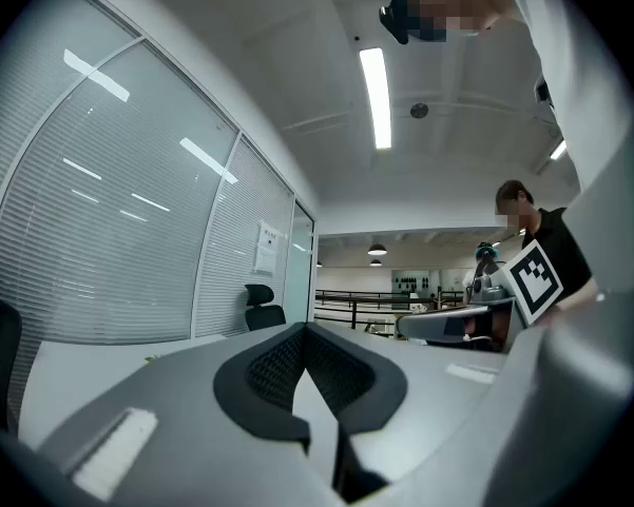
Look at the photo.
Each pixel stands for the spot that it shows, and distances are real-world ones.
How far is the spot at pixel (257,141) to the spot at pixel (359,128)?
1.73 metres.
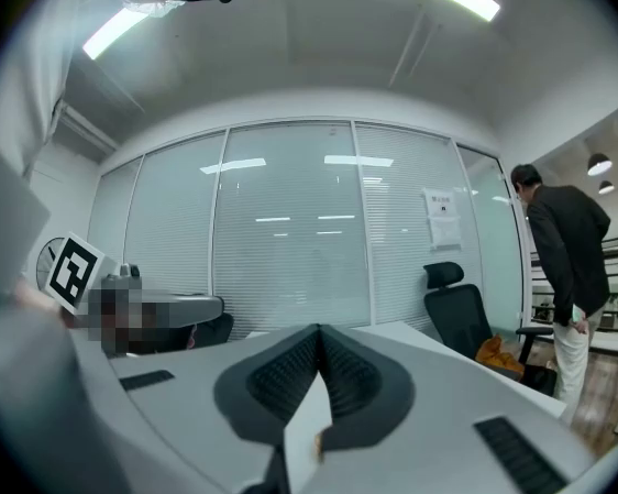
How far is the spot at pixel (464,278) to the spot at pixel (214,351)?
1.63 metres.
